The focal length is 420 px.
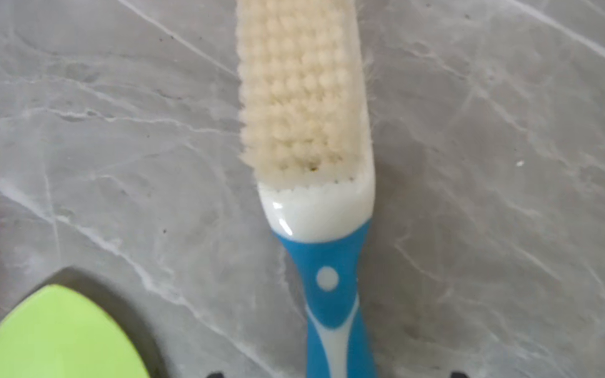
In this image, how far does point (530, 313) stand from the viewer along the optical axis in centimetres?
12.6

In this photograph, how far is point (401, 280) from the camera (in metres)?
0.13

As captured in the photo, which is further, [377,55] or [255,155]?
[377,55]

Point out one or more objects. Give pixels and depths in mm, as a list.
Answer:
- brush (300, 44): 110 mm

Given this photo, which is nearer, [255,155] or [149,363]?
[255,155]

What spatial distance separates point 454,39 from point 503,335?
0.288 ft

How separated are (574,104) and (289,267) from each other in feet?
0.33

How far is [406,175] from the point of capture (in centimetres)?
13.3

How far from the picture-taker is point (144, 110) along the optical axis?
0.15 meters

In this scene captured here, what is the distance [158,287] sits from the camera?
14.8cm

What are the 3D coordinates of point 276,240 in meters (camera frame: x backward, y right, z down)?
(-0.141, -0.008, 0.015)

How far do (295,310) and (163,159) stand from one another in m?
0.07

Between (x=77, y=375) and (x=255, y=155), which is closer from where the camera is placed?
(x=255, y=155)

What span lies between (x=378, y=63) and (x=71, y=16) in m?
0.11

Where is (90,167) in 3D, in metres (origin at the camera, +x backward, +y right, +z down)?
(-0.153, -0.074, -0.008)

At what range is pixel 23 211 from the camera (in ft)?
0.52

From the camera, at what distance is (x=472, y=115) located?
0.425ft

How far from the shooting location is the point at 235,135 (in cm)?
14.4
